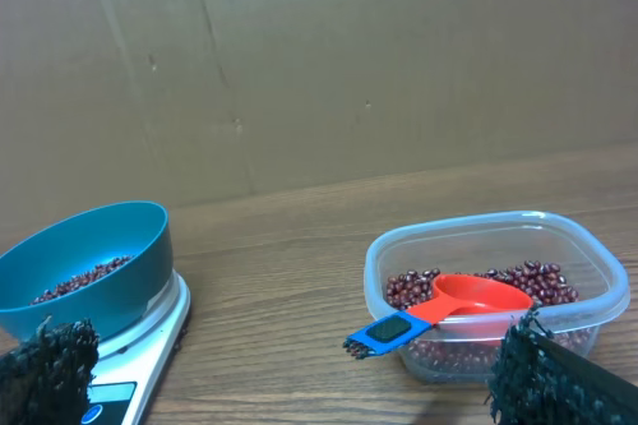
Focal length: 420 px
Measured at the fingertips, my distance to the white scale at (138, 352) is 30.5 cm.
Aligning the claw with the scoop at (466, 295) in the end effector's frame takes 11.2 cm to the right and 10.9 cm down.
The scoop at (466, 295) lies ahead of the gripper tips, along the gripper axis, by 15.6 cm.
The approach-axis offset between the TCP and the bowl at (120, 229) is 31.6 cm.
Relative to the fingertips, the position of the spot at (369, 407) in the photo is lower.
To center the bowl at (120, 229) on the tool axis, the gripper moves 19.6 cm to the left and 14.8 cm down.
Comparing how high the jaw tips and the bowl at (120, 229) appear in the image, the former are lower.
